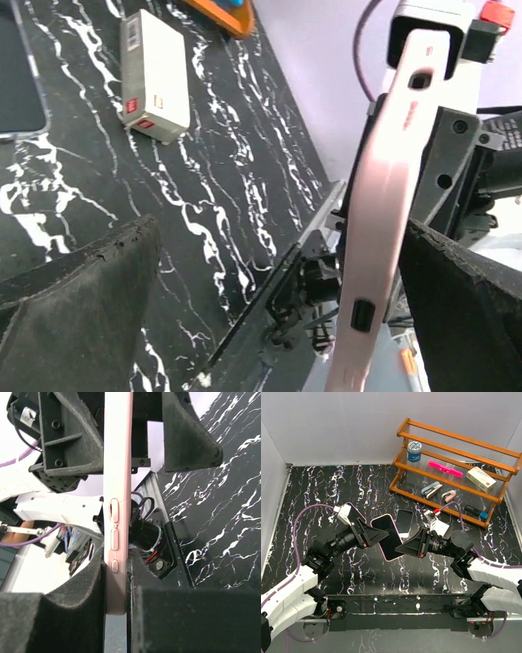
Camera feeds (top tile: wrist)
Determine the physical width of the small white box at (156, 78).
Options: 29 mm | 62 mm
62 mm
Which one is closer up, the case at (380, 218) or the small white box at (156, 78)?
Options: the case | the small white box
the case
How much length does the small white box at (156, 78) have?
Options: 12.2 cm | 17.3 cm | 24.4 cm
12.2 cm
